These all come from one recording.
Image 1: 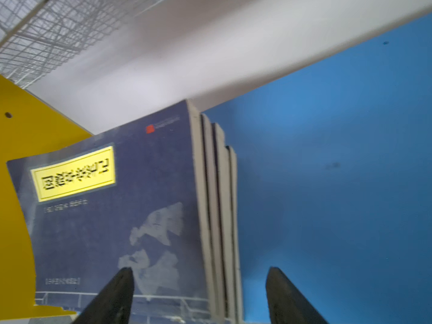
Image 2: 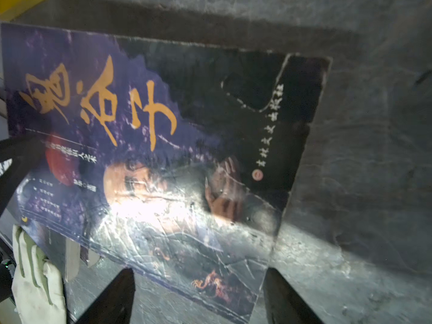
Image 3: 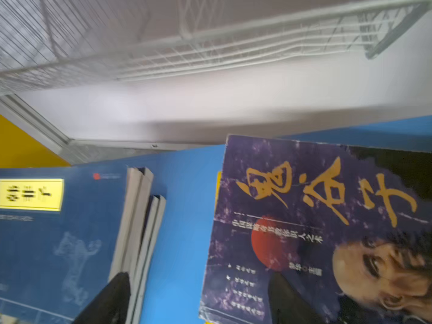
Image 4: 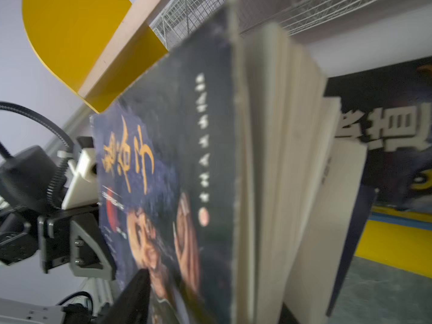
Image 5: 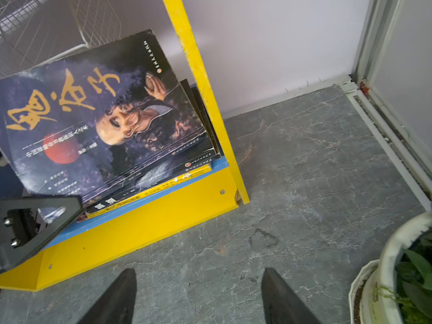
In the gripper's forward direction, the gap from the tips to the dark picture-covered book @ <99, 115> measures 6.4 in.
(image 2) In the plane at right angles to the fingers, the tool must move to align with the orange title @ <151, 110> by 1.0 in left and 2.4 in up.
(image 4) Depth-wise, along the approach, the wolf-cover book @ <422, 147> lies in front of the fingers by 3.8 in.
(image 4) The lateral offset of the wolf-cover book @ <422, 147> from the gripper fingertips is 7.6 in right.
